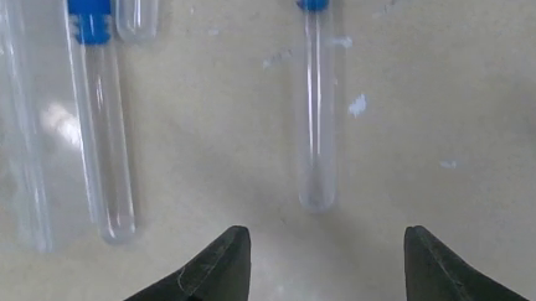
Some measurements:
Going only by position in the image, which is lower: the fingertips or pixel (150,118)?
the fingertips
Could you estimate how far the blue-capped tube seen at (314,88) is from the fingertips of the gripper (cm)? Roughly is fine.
6
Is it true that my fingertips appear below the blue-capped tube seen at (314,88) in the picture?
yes
